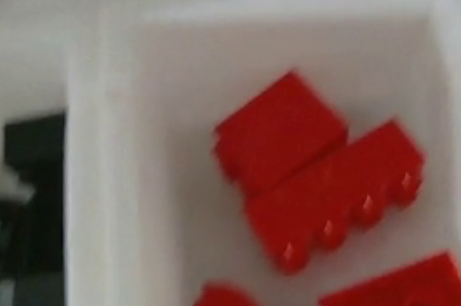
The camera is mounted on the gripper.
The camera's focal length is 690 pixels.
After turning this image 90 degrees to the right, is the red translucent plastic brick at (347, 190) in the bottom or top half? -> bottom
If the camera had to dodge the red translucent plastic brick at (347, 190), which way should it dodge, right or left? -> left
